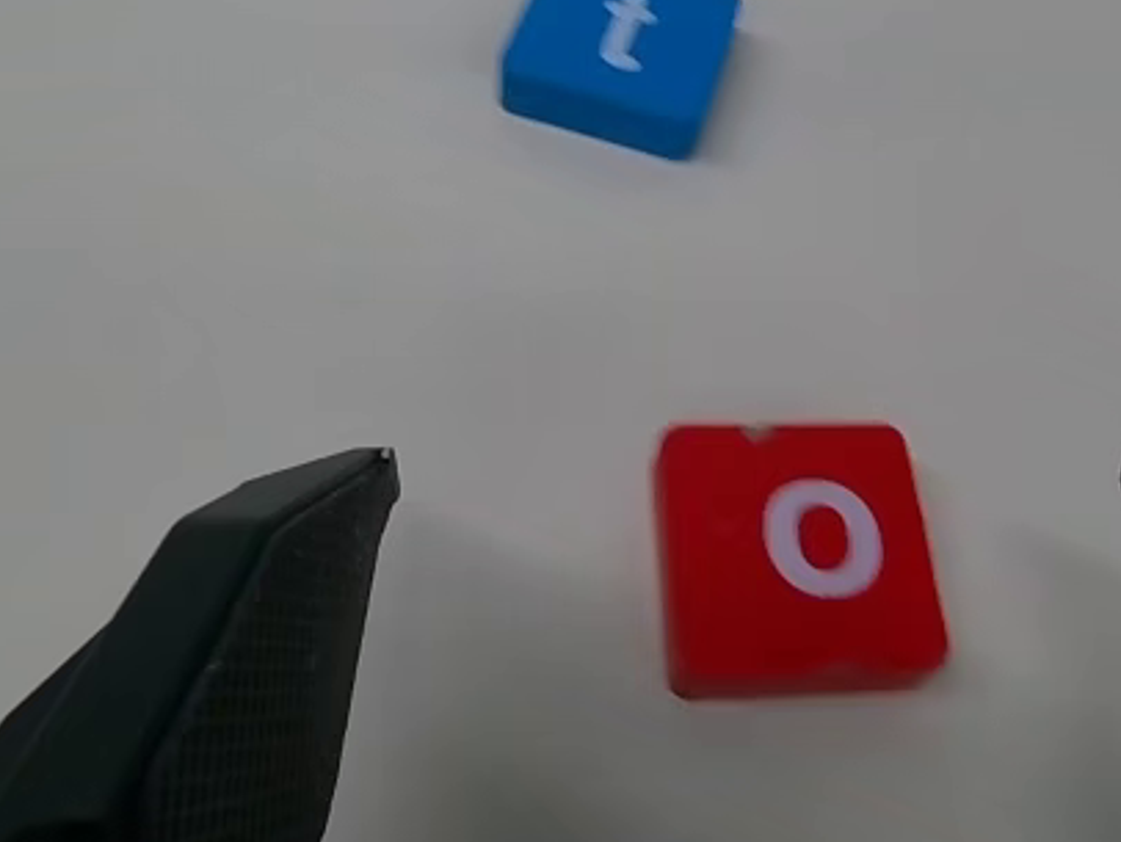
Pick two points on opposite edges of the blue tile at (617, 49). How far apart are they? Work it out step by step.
True size ≈ 3.2 cm
Edge pixels: (522, 22), (718, 79)
Apparent size = √((718 − 522)² + (79 − 22)²) = 204 px
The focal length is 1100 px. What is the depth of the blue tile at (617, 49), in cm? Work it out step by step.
Depth = focal length × true size / apparent size = 1100 × 3.2 / 204 = 17.3 cm
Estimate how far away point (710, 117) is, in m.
0.18
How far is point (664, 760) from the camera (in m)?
0.12
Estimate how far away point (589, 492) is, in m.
0.14
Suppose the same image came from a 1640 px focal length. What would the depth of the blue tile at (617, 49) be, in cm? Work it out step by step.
Depth = focal length × true size / apparent size = 1640 × 3.2 / 204 = 25.7 cm
